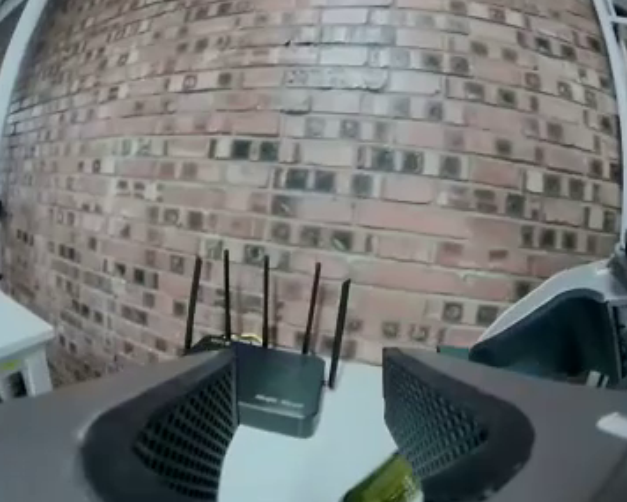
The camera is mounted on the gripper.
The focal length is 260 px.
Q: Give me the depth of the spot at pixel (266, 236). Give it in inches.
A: Roughly 23.0 in from the viewpoint.
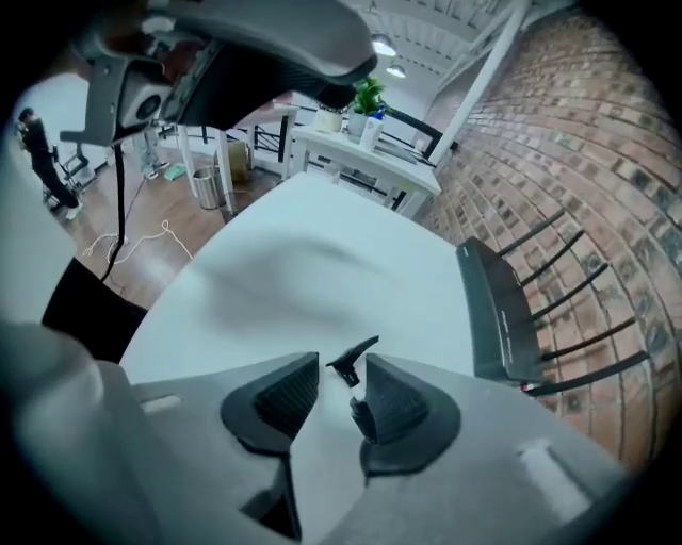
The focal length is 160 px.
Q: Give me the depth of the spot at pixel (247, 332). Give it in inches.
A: Roughly 4.7 in from the viewpoint.
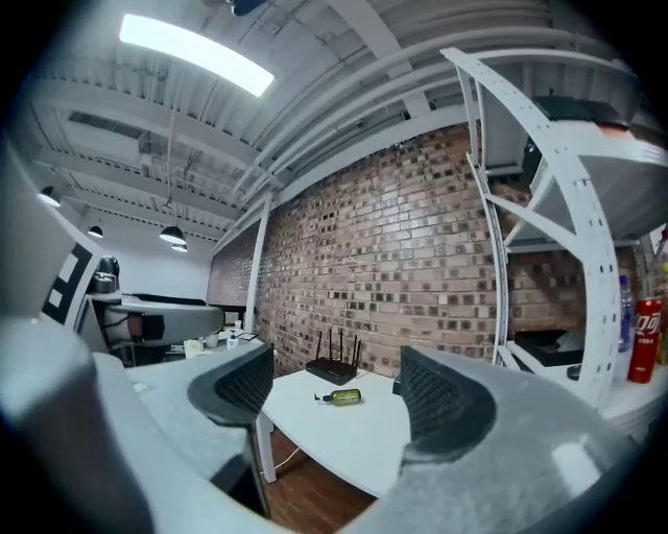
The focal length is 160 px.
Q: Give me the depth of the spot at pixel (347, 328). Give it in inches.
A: Roughly 38.8 in from the viewpoint.
